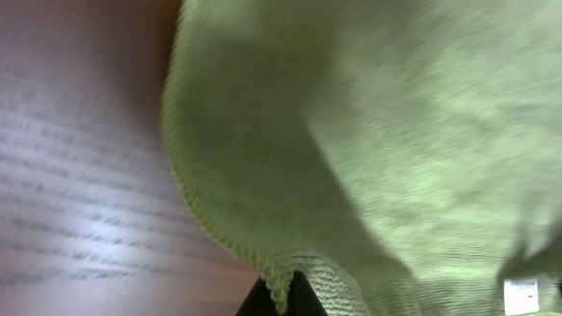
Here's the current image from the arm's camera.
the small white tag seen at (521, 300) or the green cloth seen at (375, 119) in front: green cloth
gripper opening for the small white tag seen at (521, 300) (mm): 23
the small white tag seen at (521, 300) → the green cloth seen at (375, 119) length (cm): 18
